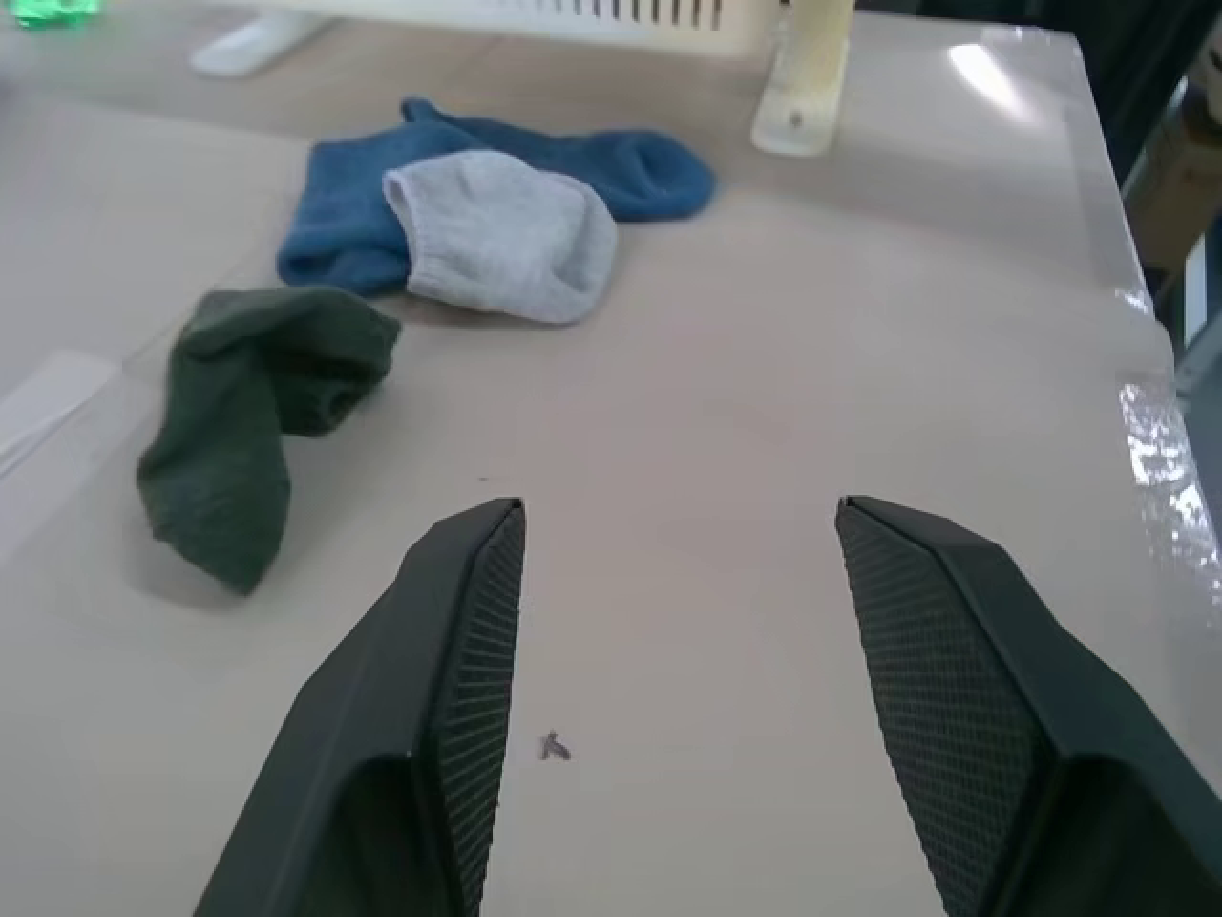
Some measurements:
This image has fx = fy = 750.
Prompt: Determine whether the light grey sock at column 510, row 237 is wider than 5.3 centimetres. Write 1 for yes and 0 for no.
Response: 1

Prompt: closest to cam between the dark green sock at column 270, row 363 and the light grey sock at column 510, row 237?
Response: dark green sock

